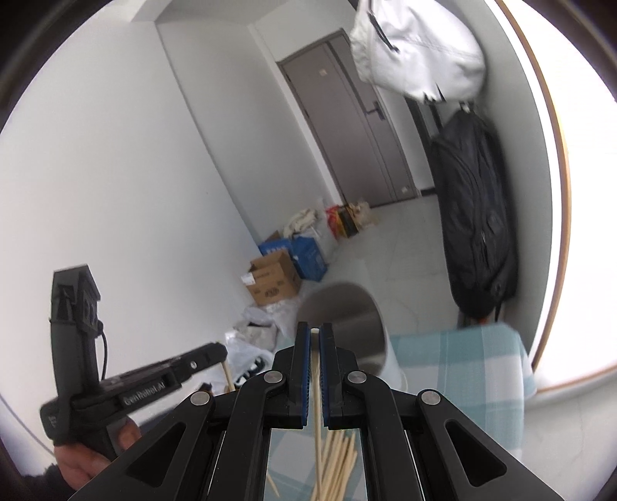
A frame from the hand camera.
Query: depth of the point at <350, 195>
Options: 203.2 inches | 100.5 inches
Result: 100.5 inches
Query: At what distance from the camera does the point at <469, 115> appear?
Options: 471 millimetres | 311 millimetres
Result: 311 millimetres
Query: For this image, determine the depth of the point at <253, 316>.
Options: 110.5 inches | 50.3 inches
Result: 50.3 inches
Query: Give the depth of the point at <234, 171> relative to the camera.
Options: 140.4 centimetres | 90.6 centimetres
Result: 140.4 centimetres
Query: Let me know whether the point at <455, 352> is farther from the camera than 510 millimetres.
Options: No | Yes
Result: No
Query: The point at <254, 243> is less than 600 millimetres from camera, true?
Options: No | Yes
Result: No
